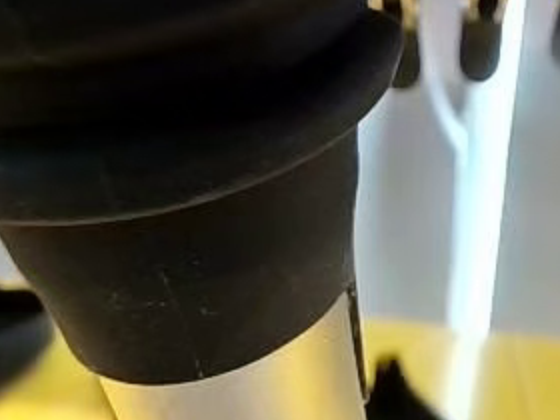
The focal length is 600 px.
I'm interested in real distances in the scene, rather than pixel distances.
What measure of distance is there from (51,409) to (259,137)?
1.253 ft

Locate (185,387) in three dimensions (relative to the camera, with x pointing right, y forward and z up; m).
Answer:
(-0.013, 0.099, -0.026)

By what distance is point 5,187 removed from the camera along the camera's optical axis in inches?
2.72

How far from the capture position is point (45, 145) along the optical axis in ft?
0.222

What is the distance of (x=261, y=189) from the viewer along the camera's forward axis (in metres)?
0.080

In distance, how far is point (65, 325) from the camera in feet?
0.314

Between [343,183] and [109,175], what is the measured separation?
3.2cm

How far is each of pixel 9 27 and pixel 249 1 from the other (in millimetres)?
20

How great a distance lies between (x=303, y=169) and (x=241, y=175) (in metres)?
0.013

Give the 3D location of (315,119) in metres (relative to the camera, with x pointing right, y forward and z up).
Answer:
(0.004, 0.071, 0.011)

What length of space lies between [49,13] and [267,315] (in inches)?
2.05

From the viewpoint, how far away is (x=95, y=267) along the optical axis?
84 millimetres

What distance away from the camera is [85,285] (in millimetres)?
86

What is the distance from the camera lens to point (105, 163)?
0.067m

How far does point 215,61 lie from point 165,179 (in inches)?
0.53

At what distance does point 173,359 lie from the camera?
0.309ft

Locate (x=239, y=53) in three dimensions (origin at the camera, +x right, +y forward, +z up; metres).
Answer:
(-0.004, 0.065, 0.017)

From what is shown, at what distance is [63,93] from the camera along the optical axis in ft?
0.213
